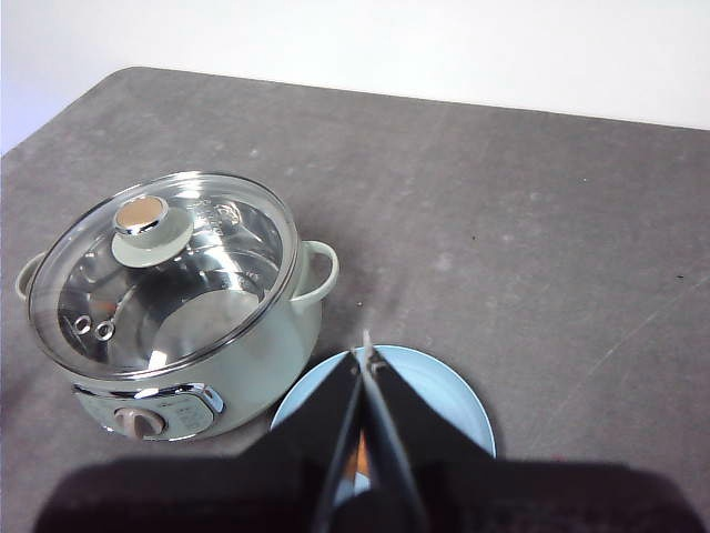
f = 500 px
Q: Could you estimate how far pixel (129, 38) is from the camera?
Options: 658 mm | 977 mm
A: 977 mm
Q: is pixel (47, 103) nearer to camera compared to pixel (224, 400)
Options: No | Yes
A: No
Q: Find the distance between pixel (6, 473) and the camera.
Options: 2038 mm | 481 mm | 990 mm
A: 481 mm
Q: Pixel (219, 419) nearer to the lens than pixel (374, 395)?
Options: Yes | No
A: No
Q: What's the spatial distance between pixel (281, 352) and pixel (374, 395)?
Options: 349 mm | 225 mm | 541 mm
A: 349 mm
